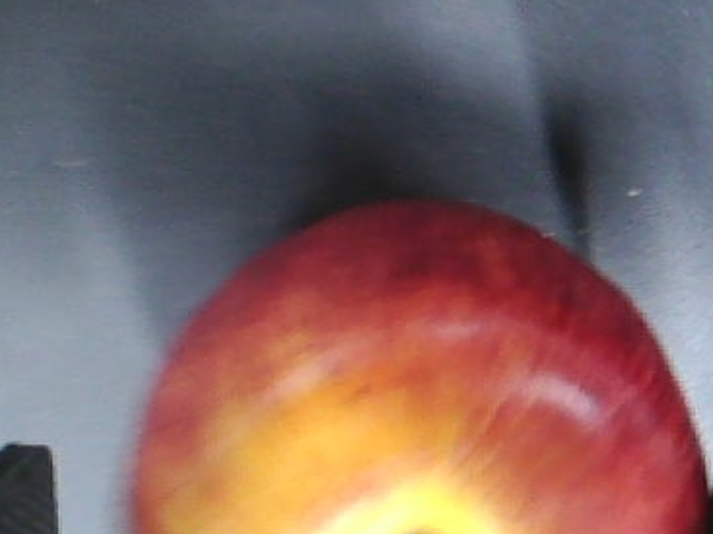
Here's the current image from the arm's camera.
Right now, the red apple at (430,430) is 1.9 cm from the gripper tips.
